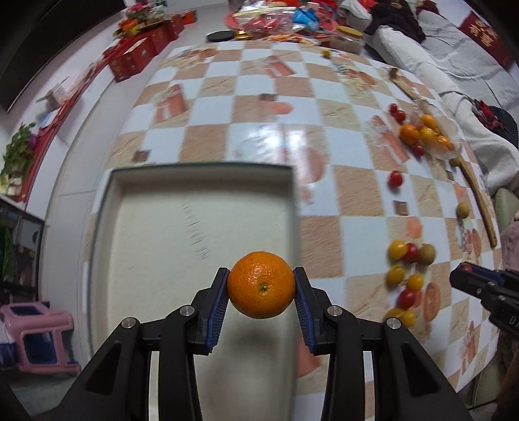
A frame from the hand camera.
Q: Tap the red cherry tomato at (406, 300) on its side nearest the orange at (260, 281). Does it scoot left or right as the camera sees it? Format: JSON
A: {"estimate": "right"}
Q: Excluding the object nearer the left edge of the view, which one remains, the orange at (260, 281) or the red cherry tomato at (406, 300)? Format: JSON
A: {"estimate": "the red cherry tomato"}
Q: Judging sizes from this photo as if everything were the same distance away, would you underestimate or overestimate the size of the orange at (260, 281) relative to the red cherry tomato at (406, 300)? Format: JSON
A: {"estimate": "overestimate"}
